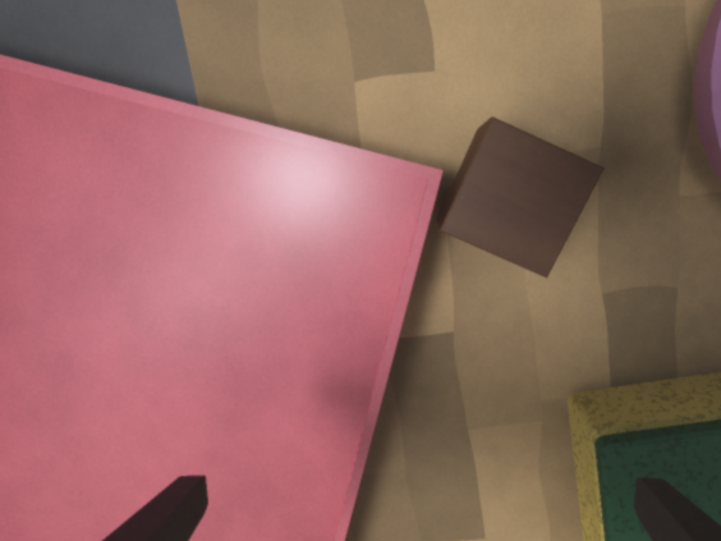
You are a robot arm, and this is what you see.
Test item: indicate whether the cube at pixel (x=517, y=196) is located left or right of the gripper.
right
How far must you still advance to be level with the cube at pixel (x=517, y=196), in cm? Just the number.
2.3
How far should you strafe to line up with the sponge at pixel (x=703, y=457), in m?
right by 0.077
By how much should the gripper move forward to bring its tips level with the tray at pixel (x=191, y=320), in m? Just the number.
0.053
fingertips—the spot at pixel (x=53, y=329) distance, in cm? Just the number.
13.6
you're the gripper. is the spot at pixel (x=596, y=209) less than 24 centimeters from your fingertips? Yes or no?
yes
